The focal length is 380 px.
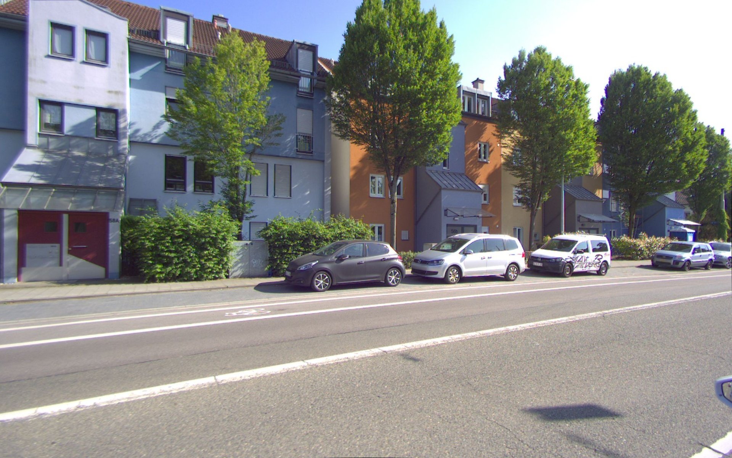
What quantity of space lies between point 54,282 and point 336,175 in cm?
1390

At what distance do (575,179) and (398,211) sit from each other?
49.0 feet

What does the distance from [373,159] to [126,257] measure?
10.7 meters

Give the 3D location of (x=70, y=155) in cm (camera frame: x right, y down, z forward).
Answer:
(-1056, -258, 1328)

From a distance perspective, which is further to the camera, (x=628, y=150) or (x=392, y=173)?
(x=628, y=150)

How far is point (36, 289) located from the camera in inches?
401

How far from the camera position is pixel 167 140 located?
15668mm

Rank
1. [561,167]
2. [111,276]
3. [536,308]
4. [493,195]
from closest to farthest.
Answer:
[536,308], [111,276], [561,167], [493,195]

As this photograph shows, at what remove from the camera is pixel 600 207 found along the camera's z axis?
30929mm

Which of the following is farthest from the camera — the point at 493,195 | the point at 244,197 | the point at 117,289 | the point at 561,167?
the point at 493,195

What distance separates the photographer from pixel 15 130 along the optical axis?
44.8 feet

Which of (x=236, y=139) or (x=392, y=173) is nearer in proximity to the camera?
(x=236, y=139)

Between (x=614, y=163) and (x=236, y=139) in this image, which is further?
(x=614, y=163)

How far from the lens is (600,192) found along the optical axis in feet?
102

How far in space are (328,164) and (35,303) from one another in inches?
501

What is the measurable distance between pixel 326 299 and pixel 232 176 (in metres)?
7.25

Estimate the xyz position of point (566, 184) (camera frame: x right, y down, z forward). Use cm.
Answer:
(1422, -325, 2698)

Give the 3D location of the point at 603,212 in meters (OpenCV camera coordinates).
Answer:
(19.45, -1.51, 31.15)

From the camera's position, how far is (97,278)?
40.2 feet

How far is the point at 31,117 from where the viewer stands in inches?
516

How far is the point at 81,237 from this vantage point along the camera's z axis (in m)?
12.3

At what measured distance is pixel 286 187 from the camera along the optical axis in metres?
18.3

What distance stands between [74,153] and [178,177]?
357 cm
